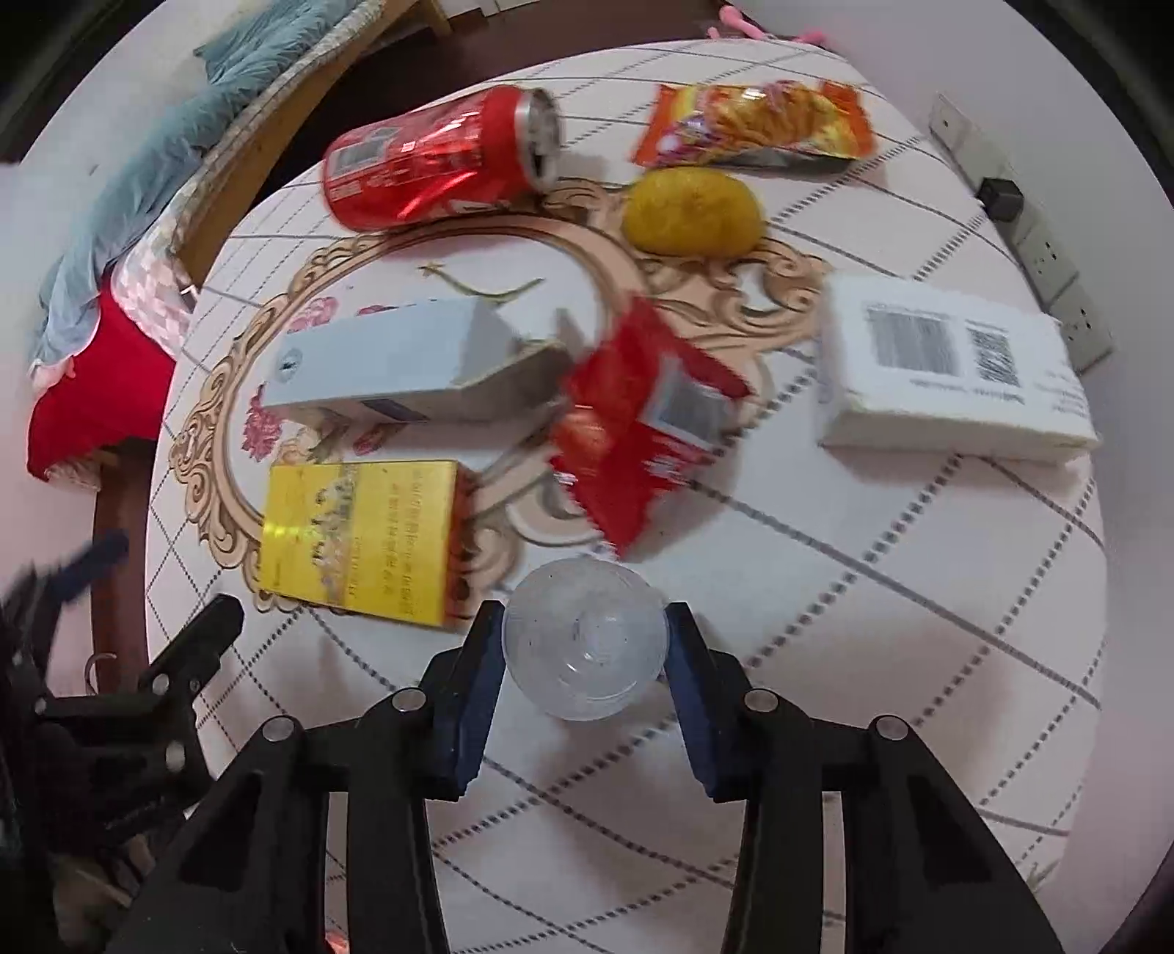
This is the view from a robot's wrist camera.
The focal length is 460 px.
Scanning this image right to left, as in Arabic, would you reach the patterned cloth located at (x=935, y=591) before or after the centre?
Answer: Before
If this photo were flipped top-to-bottom, on which side of centre would the barcode box located at (x=919, y=369) be: left or right?
Answer: Right
If the camera had to face the patterned cloth located at (x=935, y=591) squarely, which way would it rotate, left or right?
Answer: Right
If paint floods the photo upward from the bottom, does the red packet located at (x=650, y=415) stay clear of it longer than the yellow fruit located at (x=687, y=210)?
Answer: No
